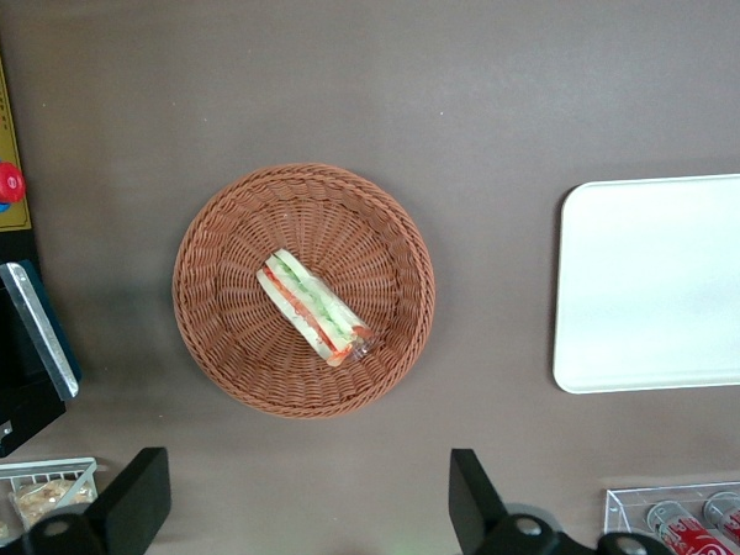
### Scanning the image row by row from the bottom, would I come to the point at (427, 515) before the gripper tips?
Yes.

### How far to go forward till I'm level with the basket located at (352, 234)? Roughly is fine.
Around 16 inches.

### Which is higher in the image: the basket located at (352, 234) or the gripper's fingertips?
The basket located at (352, 234).

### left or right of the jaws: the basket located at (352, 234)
Right.

